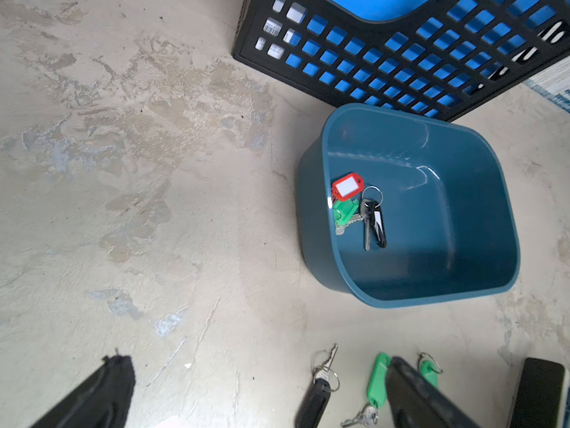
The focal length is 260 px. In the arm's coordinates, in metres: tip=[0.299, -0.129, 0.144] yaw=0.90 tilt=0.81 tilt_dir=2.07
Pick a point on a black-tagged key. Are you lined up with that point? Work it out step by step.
Black-tagged key: pixel (314, 405)
Spot straight below the gripper: (198, 328)
Offset right in the picture ≈ 0.104 m
Offset up in the picture ≈ -0.064 m
Picture right, in the arm's axes = (cos(yaw), sin(yaw)) = (cos(0.90), sin(0.90)) = (0.622, 0.783)
Picture up, in the arm's axes = (-sin(yaw), cos(yaw)) = (-0.783, 0.622)
Move = offset right × picture right + offset up × picture up = 0.104 × (0.622, 0.783) + (-0.064) × (-0.783, 0.622) = (0.115, 0.042) m
Target = tip + move = (0.299, -0.129) + (0.115, 0.042) = (0.414, -0.087) m
Length of the move = √(0.115² + 0.042²) = 0.122 m
Lined up (within 0.02 m)? 0.122 ≥ 0.02, so no
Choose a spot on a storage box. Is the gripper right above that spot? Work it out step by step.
Storage box: pixel (496, 163)
Spot straight below the gripper: (198, 328)
Offset right in the picture ≈ 0.308 m
Offset up in the picture ≈ 0.157 m
Picture right, in the arm's axes = (cos(yaw), sin(yaw)) = (cos(0.90), sin(0.90)) = (0.622, 0.783)
Picture up, in the arm's axes = (-sin(yaw), cos(yaw)) = (-0.783, 0.622)
Move = offset right × picture right + offset up × picture up = 0.308 × (0.622, 0.783) + 0.157 × (-0.783, 0.622) = (0.069, 0.339) m
Target = tip + move = (0.299, -0.129) + (0.069, 0.339) = (0.368, 0.210) m
Length of the move = √(0.069² + 0.339²) = 0.346 m
Lined up (within 0.02 m)? 0.346 ≥ 0.02, so no
